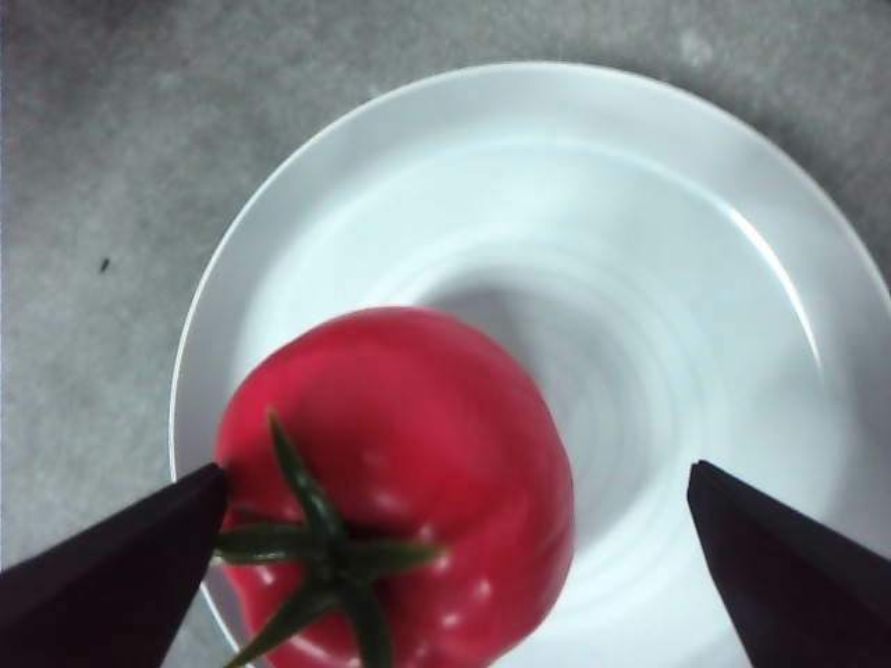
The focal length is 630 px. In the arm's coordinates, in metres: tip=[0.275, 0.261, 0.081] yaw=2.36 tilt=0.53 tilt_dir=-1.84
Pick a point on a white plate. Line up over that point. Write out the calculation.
White plate: at (688, 298)
Spot straight below the gripper: (461, 482)
Gap right in the picture ~ 0.047 m
Gap up in the picture ~ 0.042 m
Picture right, in the arm's axes = (cos(yaw), sin(yaw)) = (cos(2.36), sin(2.36)) = (-0.710, 0.704)
Picture up, in the arm's axes = (-sin(yaw), cos(yaw)) = (-0.704, -0.710)
Move = gap right * picture right + gap up * picture up = 0.047 * (-0.710, 0.704) + 0.042 * (-0.704, -0.710) = (-0.063, 0.003) m
New position = tip + move = (0.275, 0.261) + (-0.063, 0.003) = (0.212, 0.264) m
Distance to move = sqrt((-0.063)**2 + 0.003**2) = 0.063 m
Already lined up (within 0.02 m)? 0.063 >= 0.02, so no
